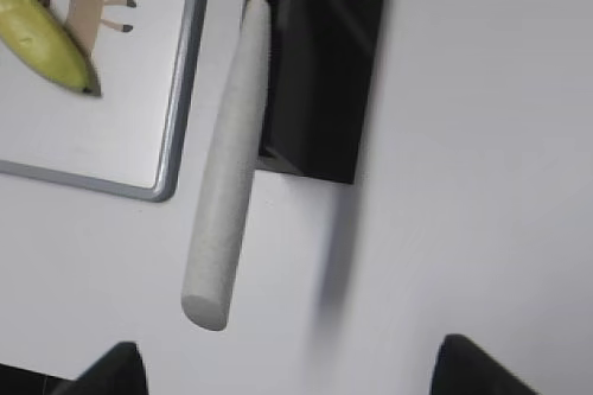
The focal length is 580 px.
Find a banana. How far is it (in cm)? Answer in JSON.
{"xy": [26, 26], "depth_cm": 34.6}
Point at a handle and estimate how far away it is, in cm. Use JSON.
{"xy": [229, 171], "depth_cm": 22.0}
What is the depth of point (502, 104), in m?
0.343
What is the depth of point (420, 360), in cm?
35.5
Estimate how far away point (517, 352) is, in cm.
34.7
